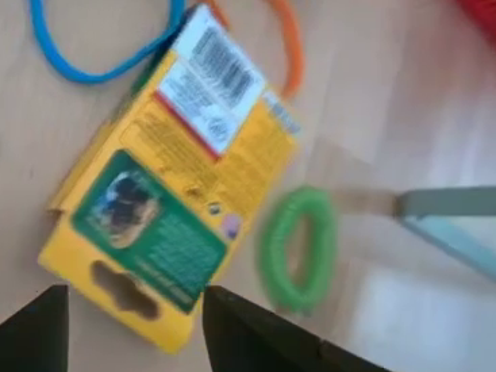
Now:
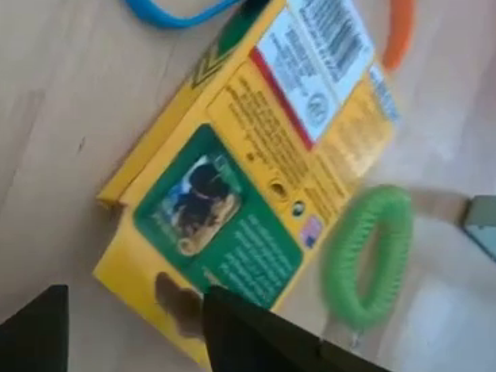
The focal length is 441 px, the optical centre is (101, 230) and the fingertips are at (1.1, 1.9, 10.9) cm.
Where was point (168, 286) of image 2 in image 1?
[104, 271]
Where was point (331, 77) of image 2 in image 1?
[227, 105]
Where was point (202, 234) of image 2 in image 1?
[130, 231]
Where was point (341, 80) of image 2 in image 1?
[236, 106]
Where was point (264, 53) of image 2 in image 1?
[164, 93]
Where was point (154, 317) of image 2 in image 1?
[93, 294]
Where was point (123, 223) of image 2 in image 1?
[61, 225]
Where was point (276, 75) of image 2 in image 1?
[177, 108]
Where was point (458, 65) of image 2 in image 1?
[361, 85]
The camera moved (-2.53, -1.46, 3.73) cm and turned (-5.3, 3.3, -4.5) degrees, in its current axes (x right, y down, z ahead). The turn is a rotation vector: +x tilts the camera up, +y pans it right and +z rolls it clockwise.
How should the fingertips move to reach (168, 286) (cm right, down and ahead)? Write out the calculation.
In image 1: (104, 271)
Lens distortion: small
Corrected for the turn = (104, 271) rotated by (5.3, -3.3, 4.5) degrees = (77, 229)
Shift in x = 77 - 168 = -91 px
Pixels from centre = 77 - 101 = -24 px
Depth = (focal length × move right - pixels from centre × move ahead) / shift = (441 × (-2.53) - (-24) × 3.73) / (-91) = (-1115.73 - (-89.52)) / (-91) = -1026.21 / (-91) = 11.3 cm
Right of the camera = (x - centre x) × depth / focal length = (168 - 101) × 11.3 / 441 = 1.7 cm
Down from the camera = (y - centre y) × depth / focal length = (286 - 230) × 11.3 / 441 = 1.4 cm
From the fingertips = (right, down, depth) - fingertips = (1.7, 1.4, 11.3) - (1.1, 1.9, 10.9) = (0.6, -0.5, 0.4) cm
Between the fingers? maybe
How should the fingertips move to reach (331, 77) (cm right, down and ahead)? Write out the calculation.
In image 1: (227, 105)
Lens distortion: small
Corrected for the turn = (227, 105) rotated by (5.3, -3.3, 4.5) degrees = (214, 72)
Shift in x = 214 - 331 = -117 px
Pixels from centre = 214 - 101 = 113 px
Depth = (focal length × move right - pixels from centre × move ahead) / shift = (441 × (-2.53) - 113 × 3.73) / (-117) = (-1115.73 - 421.49) / (-117) = -1537.22 / (-117) = 13.1 cm
Right of the camera = (x - centre x) × depth / focal length = (331 - 101) × 13.1 / 441 = 6.8 cm
Down from the camera = (y - centre y) × depth / focal length = (77 - 230) × 13.1 / 441 = -4.5 cm
From the fingertips = (right, down, depth) - fingertips = (6.8, -4.5, 13.1) - (1.1, 1.9, 10.9) = (5.7, -6.4, 2.2) cm
Between the fingers? no
